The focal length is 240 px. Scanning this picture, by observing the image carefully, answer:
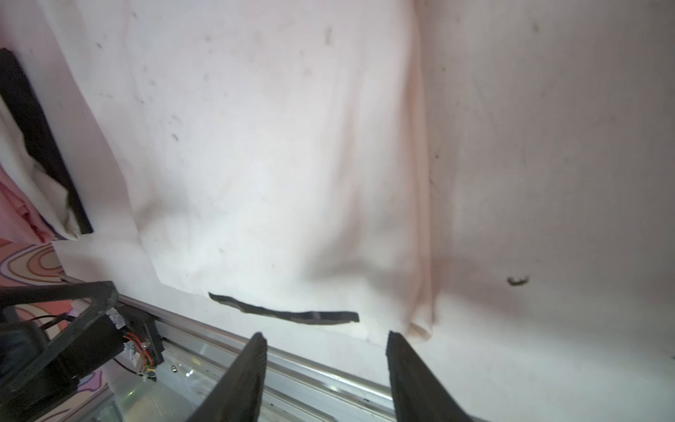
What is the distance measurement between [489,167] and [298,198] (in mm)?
75

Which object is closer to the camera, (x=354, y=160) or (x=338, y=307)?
(x=354, y=160)

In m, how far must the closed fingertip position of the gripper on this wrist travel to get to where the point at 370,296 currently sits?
0.033

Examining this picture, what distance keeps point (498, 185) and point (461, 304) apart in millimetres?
53

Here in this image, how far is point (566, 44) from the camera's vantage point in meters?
0.071

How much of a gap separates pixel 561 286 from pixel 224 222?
150 mm

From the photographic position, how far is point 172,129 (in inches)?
4.83

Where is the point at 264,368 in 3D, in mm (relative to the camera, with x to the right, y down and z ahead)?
(-23, 55, 88)

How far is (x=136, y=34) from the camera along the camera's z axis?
11.7 cm

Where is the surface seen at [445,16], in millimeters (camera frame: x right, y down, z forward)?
(40, -61, 79)

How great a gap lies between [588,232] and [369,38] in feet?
0.314

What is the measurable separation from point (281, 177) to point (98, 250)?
0.413 metres

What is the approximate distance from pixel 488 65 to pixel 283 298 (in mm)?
134

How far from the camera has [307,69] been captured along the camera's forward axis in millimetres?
81

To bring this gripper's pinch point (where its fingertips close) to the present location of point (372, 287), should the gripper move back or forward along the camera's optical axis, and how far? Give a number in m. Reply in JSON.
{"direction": "forward", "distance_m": 0.019}

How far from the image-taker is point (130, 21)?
0.387 ft

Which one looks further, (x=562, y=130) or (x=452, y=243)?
(x=452, y=243)

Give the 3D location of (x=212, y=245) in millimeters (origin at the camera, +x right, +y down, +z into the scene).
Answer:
(-69, 21, 143)

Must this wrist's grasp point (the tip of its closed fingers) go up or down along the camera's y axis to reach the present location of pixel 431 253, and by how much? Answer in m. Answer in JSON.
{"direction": "up", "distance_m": 0.032}

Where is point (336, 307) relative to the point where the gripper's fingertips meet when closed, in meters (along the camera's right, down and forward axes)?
(0.007, -0.001, 0.032)

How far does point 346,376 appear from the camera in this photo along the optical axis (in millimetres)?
162

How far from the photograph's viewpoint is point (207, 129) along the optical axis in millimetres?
110

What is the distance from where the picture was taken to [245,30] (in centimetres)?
8.7

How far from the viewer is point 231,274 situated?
14.8 centimetres
